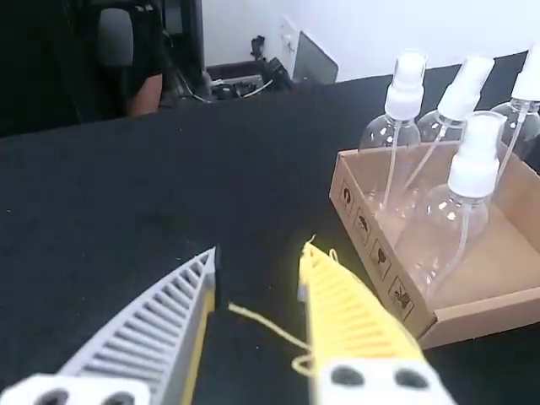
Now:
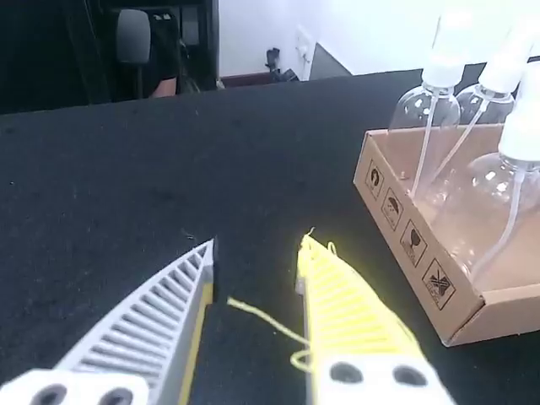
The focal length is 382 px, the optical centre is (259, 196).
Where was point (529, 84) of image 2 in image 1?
[472, 131]
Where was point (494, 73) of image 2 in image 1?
[449, 105]
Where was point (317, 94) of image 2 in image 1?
[297, 104]
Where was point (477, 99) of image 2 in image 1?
[437, 124]
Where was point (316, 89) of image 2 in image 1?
[297, 101]
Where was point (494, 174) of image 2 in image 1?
[445, 204]
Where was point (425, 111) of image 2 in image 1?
[389, 139]
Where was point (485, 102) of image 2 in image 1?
[444, 128]
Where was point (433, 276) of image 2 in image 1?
[396, 291]
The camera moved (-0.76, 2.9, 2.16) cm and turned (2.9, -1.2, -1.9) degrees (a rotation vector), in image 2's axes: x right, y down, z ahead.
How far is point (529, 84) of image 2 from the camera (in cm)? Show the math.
In image 1: (472, 131)
Lens distortion: small
Without the rotation = (472, 131) rotated by (-2.9, 1.2, 1.9) degrees = (483, 157)
Shift in y = 157 - 84 = 73 px
Pixels from centre = 157 - 196 = -39 px
Depth = (focal length * move down - pixels from centre * move ahead) / shift = (382 * 2.9 - (-39) * 2.16) / 73 = (1107.8 - (-84.24)) / 73 = 1192.04 / 73 = 16.3 cm
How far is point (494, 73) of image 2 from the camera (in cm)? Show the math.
In image 1: (449, 105)
Lens distortion: small
Without the rotation = (449, 105) rotated by (-2.9, 1.2, 1.9) degrees = (460, 131)
Shift in y = 131 - 73 = 58 px
Pixels from centre = 131 - 196 = -65 px
Depth = (focal length * move down - pixels from centre * move ahead) / shift = (382 * 2.9 - (-65) * 2.16) / 58 = (1107.8 - (-140.4)) / 58 = 1248.2 / 58 = 21.5 cm
